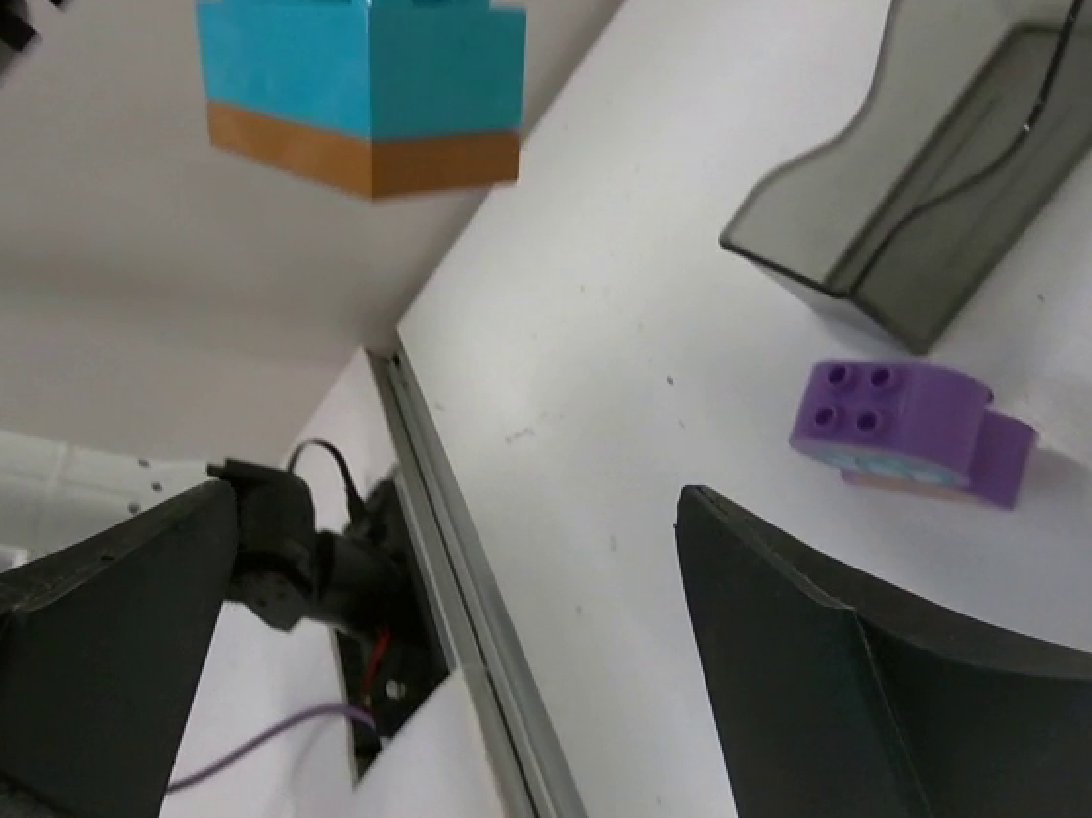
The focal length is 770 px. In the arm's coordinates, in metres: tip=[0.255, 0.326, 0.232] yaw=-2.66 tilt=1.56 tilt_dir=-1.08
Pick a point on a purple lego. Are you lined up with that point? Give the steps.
Purple lego: pixel (907, 431)
Where the gripper would land if lowered vertically: (951, 723)
Error right in the picture: about 0.039 m, after correcting for the viewing angle (in raw pixels, the point is left of the landing spot)
Error up in the picture: about 0.072 m
Picture right, in the arm's axes = (cos(yaw), sin(yaw)) = (cos(-2.66), sin(-2.66)) = (-0.886, -0.463)
Picture up, in the arm's axes = (-sin(yaw), cos(yaw)) = (0.463, -0.886)
Move = error right * picture right + error up * picture up = 0.039 * (-0.886, -0.463) + 0.072 * (0.463, -0.886) = (-0.001, -0.082) m
Target = tip + move = (0.255, 0.326) + (-0.001, -0.082) = (0.254, 0.244) m
Length of the move = sqrt((-0.001)^2 + (-0.082)^2) = 0.082 m
Lined up (within 0.02 m)? 0.082 >= 0.02, so no
